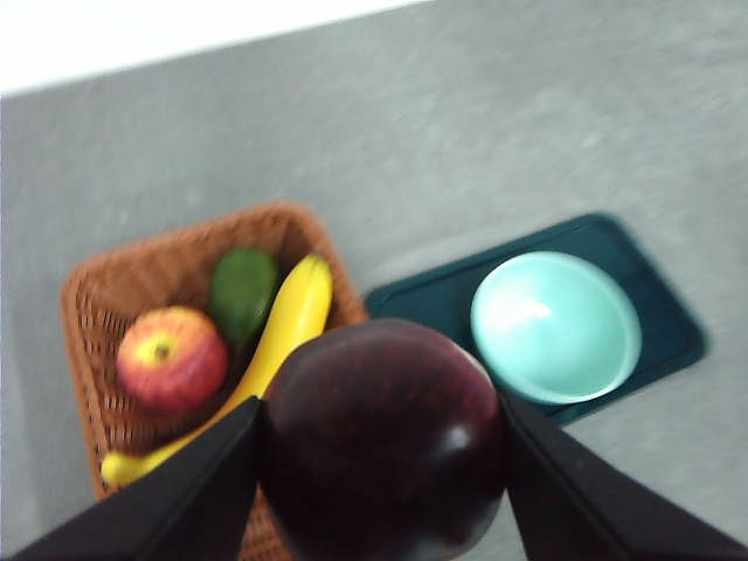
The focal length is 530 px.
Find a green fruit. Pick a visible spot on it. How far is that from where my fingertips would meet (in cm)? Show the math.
Where the fingertips would meet: at (387, 408), depth ≈ 12.3 cm
Green fruit: at (242, 293), depth ≈ 38.6 cm
Ahead = object depth − fingertip depth = 38.6 − 12.3 = 26.3 cm
Right of the fingertips ≈ -10.3 cm
Down from the fingertips ≈ -2.0 cm
Distance = √(ahead² + right² + down²) = √(26.3² + (-10.3)² + (-2.0)²) = 28.3 cm
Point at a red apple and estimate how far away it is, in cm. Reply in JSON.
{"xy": [171, 357], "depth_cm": 34.8}
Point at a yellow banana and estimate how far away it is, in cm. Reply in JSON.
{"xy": [286, 321], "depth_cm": 37.6}
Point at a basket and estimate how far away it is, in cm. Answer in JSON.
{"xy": [106, 282], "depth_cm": 39.7}
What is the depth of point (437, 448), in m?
0.10
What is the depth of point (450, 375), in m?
0.10
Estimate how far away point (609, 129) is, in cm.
58.5
